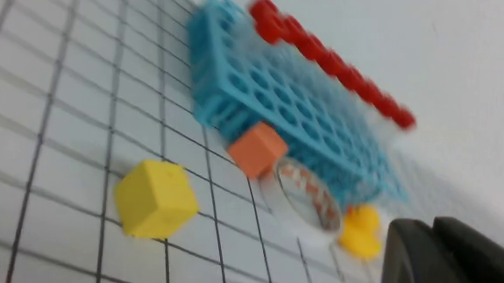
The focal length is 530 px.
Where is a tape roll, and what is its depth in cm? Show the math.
Pixel: (300, 200)
Endpoints: (270, 171), (337, 235)
Size in the image = √((337 − 270)² + (235 − 171)²) = 93 px
True size ≈ 8.4 cm
Depth = focal length × true size / size in the image = 530 × 8.4 / 93 = 47.9 cm
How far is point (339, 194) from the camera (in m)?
0.577
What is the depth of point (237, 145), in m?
0.478
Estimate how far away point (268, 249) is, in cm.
42.3
